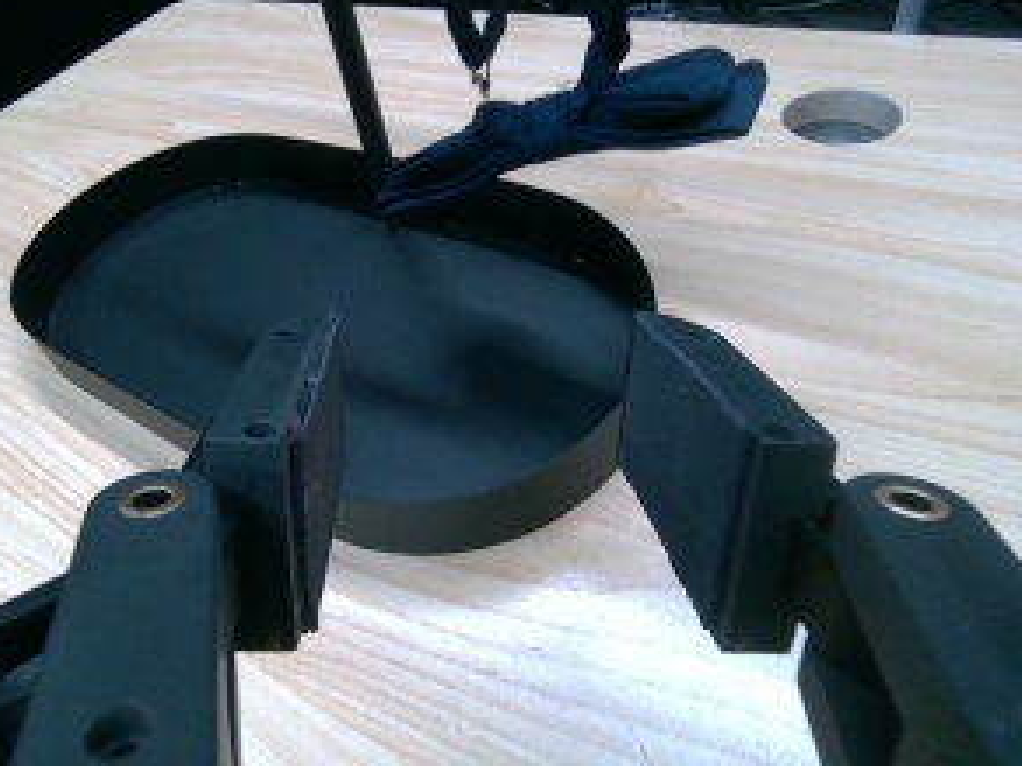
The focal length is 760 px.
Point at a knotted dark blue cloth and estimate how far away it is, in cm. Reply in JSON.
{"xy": [677, 103], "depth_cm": 19.1}
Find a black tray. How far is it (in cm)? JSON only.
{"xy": [229, 239], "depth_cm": 37.6}
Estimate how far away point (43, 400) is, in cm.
32.4
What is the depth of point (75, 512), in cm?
27.6
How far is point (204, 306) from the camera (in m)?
0.343
